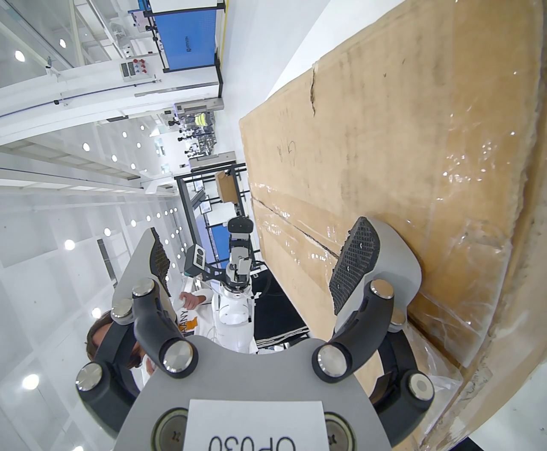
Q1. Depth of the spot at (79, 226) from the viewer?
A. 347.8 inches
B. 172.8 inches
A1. B.

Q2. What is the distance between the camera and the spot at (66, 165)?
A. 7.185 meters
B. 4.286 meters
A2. B.

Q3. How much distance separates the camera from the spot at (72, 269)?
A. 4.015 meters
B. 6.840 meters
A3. A.

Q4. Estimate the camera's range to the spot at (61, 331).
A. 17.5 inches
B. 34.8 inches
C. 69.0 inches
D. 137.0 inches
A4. D.

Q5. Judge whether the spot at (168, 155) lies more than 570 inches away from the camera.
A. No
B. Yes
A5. A.

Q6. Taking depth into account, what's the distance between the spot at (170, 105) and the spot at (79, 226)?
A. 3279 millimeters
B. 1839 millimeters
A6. A.

